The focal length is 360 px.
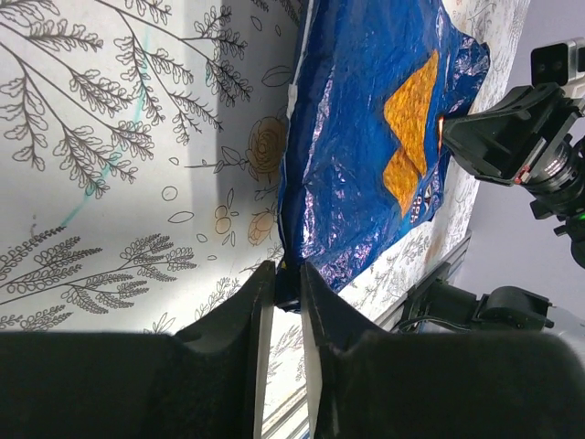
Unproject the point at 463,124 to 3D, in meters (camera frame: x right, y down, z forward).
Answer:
(0.157, -0.093, 0.329)

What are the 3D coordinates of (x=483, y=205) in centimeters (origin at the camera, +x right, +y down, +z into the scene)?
(40.1, -4.1, 75.0)

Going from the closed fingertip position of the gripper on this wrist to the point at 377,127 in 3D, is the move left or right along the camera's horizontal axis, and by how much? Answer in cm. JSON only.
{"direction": "right", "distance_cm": 4.6}

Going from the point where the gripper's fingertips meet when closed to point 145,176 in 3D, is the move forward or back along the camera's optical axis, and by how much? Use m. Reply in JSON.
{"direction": "back", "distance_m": 0.031}

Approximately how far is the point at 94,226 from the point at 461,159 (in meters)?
0.347

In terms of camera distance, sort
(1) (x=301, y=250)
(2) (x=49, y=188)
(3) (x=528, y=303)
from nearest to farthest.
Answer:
(2) (x=49, y=188) → (1) (x=301, y=250) → (3) (x=528, y=303)

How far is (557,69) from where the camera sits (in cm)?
35.7

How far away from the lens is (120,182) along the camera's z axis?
0.112 metres

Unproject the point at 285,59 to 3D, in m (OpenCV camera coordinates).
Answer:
(-0.004, -0.073, 0.156)

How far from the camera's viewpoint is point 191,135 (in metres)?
0.128

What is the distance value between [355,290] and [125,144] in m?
0.233

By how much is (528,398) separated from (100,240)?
116 millimetres

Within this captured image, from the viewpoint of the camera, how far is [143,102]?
0.110m

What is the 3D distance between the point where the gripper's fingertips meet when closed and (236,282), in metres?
0.035

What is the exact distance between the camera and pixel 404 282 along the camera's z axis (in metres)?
0.432

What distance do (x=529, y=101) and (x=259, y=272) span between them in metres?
0.338

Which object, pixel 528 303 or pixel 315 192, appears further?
pixel 528 303

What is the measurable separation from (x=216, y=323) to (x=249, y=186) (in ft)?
0.287

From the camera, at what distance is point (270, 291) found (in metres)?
0.121

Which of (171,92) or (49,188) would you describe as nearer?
(49,188)

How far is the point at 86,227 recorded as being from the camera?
10.7cm

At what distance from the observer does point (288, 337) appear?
9.08 inches

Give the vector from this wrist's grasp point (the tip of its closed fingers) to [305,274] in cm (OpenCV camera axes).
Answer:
(0.8, -0.1, -2.3)

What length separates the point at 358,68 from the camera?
6.16 inches

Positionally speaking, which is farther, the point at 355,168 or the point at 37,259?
the point at 355,168

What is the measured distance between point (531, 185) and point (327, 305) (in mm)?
370

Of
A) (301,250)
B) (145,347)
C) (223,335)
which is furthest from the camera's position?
(301,250)
